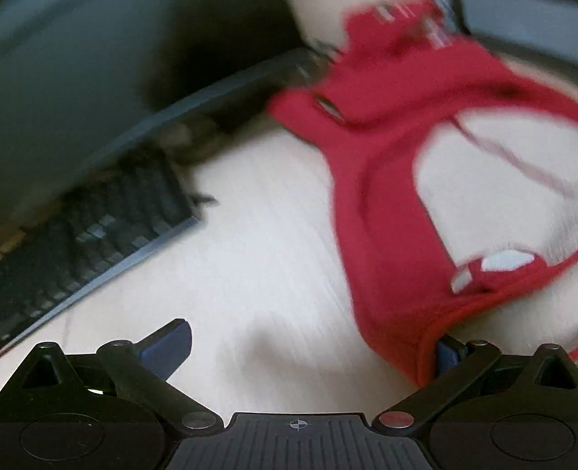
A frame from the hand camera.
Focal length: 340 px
Input: nearer the camera? point (214, 124) or point (456, 191)
Output: point (456, 191)
Input: If I'm looking through this camera, how far away is the point at (386, 196)? Measure in centimetres. Round it. Just the number.
Output: 27
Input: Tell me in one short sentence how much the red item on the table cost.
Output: The photo can't show how much the red item cost.
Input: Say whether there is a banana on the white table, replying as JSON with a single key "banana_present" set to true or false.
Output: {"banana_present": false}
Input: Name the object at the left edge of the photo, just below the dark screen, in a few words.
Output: a black keyboard
